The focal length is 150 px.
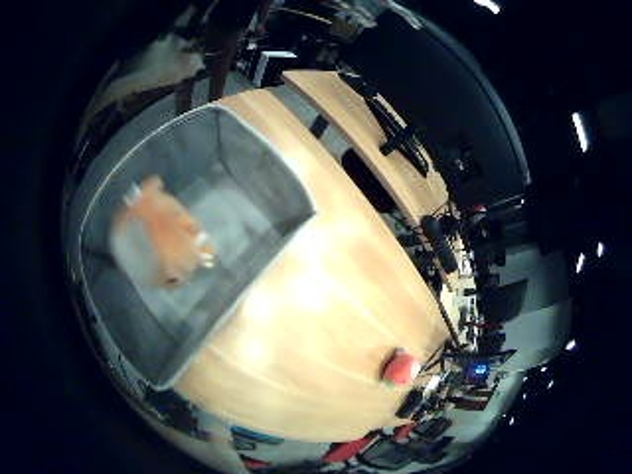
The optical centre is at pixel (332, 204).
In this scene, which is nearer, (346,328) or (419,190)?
(346,328)

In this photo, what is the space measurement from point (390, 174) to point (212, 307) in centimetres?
57.8

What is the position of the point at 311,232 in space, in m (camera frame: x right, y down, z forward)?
(-0.044, 0.035, 0.341)

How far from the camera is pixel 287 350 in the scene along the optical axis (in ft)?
0.757

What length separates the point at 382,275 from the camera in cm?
41.2

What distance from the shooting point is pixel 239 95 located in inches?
13.42

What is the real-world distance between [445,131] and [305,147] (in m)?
0.468

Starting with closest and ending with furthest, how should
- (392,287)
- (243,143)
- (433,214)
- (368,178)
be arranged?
(243,143) < (392,287) < (433,214) < (368,178)

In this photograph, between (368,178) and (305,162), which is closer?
(305,162)

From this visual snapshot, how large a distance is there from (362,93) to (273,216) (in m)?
0.732

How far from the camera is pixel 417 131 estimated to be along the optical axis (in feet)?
1.398

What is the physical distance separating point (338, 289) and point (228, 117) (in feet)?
1.291

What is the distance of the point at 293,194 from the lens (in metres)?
0.200

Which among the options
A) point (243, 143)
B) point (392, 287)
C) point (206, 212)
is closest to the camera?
point (243, 143)

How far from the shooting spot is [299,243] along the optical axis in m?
0.319

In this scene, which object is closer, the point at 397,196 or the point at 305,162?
the point at 305,162

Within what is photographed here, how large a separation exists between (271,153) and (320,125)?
81.4 centimetres

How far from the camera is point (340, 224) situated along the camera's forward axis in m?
0.389

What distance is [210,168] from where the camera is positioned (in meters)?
0.246

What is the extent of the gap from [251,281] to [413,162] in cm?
71.5

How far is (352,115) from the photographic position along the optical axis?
1.551 feet

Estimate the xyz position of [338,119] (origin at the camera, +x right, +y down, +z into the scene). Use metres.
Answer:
(0.027, -0.311, 0.420)

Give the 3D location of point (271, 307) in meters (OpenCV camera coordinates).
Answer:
(-0.114, 0.175, 0.250)
